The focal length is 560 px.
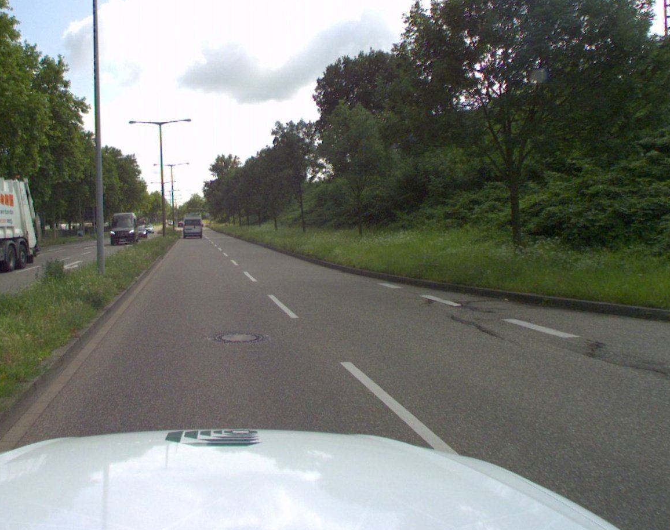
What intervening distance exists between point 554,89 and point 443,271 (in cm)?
526

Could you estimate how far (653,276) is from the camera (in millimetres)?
12705

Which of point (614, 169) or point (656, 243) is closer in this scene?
point (656, 243)

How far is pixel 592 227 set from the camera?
708 inches

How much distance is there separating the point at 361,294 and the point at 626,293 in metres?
4.52

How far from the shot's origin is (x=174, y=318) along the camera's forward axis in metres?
8.96

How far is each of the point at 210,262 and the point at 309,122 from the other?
27.2 meters

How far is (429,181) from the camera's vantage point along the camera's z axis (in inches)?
1302

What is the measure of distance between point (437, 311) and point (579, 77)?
806 cm

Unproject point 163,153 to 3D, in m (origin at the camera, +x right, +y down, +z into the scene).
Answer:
(-14.85, -9.36, 45.93)

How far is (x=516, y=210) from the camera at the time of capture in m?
21.7

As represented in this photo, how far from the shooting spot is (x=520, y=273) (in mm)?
13179

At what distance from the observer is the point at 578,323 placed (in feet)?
30.8

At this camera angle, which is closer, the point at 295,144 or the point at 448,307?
the point at 448,307

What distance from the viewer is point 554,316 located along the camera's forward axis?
33.1 ft

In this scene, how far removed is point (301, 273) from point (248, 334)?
9809 mm

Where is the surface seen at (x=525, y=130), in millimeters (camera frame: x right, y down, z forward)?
(5666, -4201, 19115)

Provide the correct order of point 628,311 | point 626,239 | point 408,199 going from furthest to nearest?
point 408,199 → point 626,239 → point 628,311

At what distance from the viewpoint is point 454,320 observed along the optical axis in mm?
9470

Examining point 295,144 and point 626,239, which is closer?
point 626,239

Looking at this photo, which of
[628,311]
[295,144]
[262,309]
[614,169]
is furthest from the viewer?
[295,144]

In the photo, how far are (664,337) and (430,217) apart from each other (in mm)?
21222

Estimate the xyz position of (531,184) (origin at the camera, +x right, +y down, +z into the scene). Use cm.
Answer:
(799, -349, 2656)
